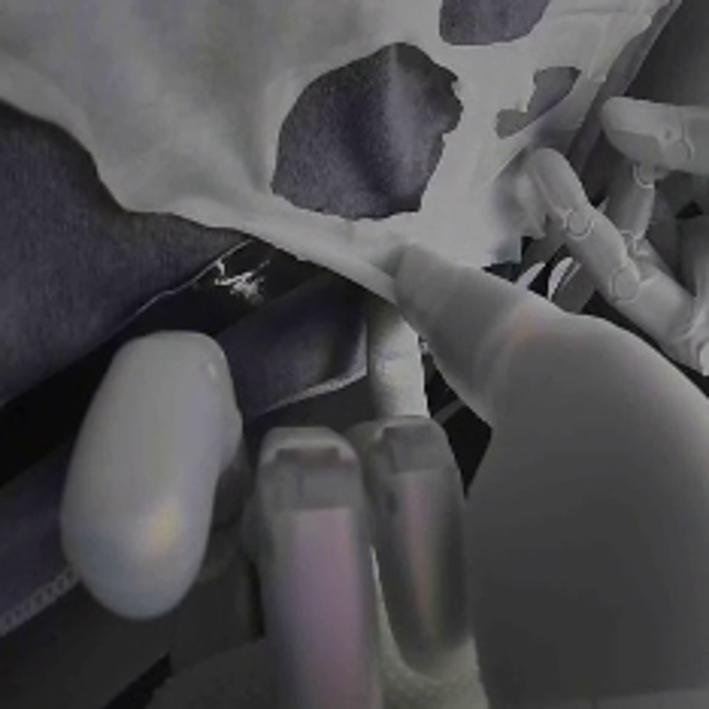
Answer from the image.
Q1. what is distance of the surface at (331, 59) to the camera
(in centimetres)
A1. Depth: 7.7 cm.

Q2. How far apart are the surface at (189, 243) and the surface at (562, 19) in real space, point to point (centimetres)?
A2. roughly 12.8 cm

Q3. Camera distance of the surface at (562, 19) (centimetres)?
A3. It's roughly 11.1 cm from the lens.

Q4. Give me the range from the camera to the surface at (189, 243). (in centimetres)
A4. The surface at (189, 243) sits about 8.7 cm away.

